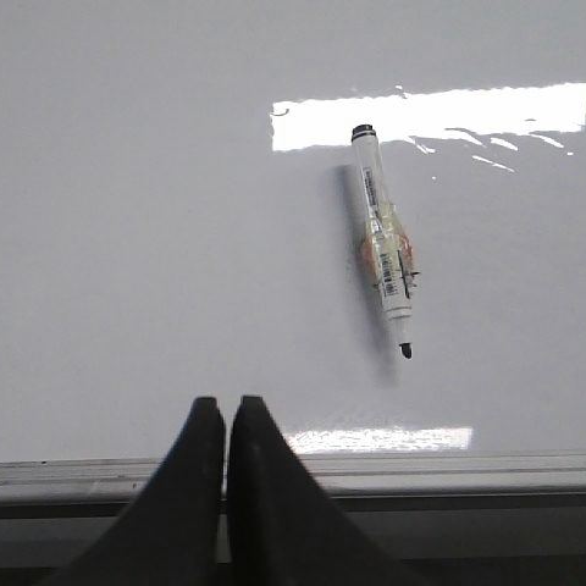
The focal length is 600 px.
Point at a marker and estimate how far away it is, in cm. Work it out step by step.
Pixel: (386, 247)
Endpoints: (351, 138), (409, 323)
Size in pixels = √((409 − 351)² + (323 − 138)²) = 194 px
Real size ≈ 11.4 cm
Depth = focal length × real size / size in pixels = 600 × 11.4 / 194 = 35.3 cm
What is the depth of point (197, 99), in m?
0.39
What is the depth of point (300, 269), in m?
0.35
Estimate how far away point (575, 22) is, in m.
0.41
